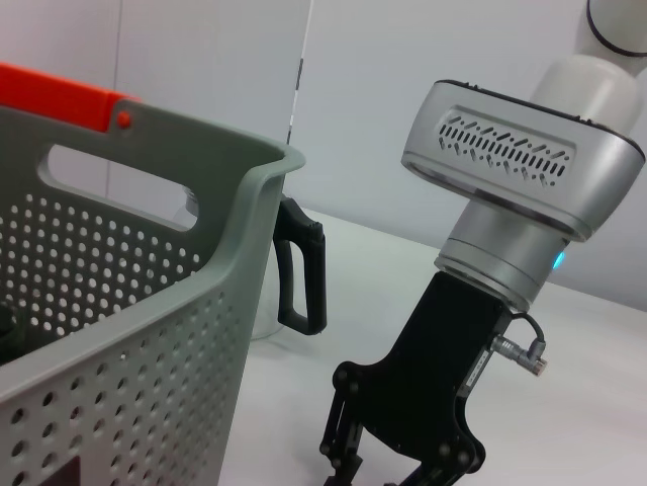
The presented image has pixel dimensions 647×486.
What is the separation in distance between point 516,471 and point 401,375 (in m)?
0.15

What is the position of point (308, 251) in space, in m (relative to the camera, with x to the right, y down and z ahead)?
(-0.007, 0.004, 0.476)

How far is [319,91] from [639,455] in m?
0.61

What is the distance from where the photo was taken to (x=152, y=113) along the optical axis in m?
0.34

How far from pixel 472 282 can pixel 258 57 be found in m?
0.53

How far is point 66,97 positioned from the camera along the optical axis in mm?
354

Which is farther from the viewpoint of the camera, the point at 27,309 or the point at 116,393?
the point at 27,309

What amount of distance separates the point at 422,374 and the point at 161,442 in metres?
0.14

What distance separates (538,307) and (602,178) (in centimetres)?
46.0

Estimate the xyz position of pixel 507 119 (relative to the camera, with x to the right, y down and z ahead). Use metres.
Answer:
(0.092, -0.061, 0.300)

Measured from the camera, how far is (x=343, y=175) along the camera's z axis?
2.942ft

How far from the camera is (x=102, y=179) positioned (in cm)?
55.9

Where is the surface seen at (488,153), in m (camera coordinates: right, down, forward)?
(0.083, -0.046, 0.302)

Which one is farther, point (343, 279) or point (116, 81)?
point (343, 279)

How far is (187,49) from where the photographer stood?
0.62 metres

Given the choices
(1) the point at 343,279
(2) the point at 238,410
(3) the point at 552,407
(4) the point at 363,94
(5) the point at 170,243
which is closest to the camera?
(5) the point at 170,243

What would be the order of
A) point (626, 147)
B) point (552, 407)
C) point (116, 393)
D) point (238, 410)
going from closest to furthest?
point (116, 393)
point (626, 147)
point (238, 410)
point (552, 407)

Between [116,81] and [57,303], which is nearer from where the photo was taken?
[57,303]

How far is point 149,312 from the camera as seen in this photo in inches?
7.62

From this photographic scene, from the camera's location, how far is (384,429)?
1.066 feet

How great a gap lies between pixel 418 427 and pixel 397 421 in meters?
0.01

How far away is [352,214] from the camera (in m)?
0.91

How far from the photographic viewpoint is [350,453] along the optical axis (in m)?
0.34
